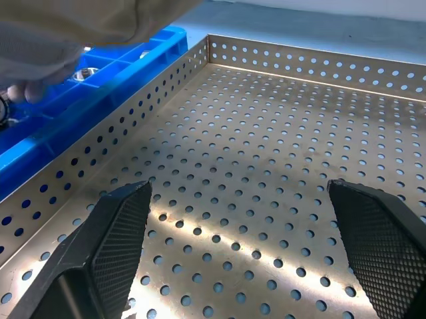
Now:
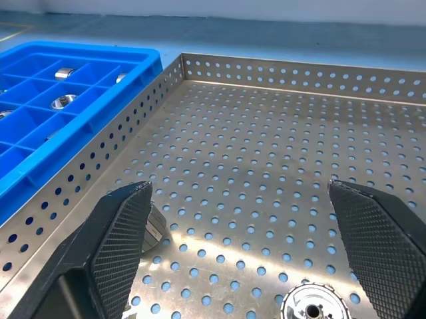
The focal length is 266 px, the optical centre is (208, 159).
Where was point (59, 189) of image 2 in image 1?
[75, 159]
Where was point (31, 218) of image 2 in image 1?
[46, 185]
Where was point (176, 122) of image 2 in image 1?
[197, 104]
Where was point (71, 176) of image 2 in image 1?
[88, 148]
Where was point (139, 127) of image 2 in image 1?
[159, 106]
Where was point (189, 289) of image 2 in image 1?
[199, 273]
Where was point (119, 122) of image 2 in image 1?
[140, 98]
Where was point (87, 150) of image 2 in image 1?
[106, 123]
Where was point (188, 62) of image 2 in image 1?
[213, 45]
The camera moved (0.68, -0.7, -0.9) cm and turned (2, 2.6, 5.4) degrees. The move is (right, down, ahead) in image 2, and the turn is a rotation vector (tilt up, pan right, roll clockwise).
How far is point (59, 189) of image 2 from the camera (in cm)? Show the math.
Match in image 1: (75, 159)
Lens distortion: small
With the camera's turn undone = (75, 159) rotated by (-2, -2.6, -5.4) degrees = (60, 182)
Disparity in y = 182 − 189 = -7 px, too small to triangulate
Depth ≈ 22.7 cm
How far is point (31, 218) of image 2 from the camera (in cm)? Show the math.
Match in image 1: (46, 185)
Lens distortion: small
With the camera's turn undone = (46, 185) rotated by (-2, -2.6, -5.4) degrees = (32, 212)
Disparity in y = 212 − 218 = -6 px, too small to triangulate
Depth ≈ 20.7 cm
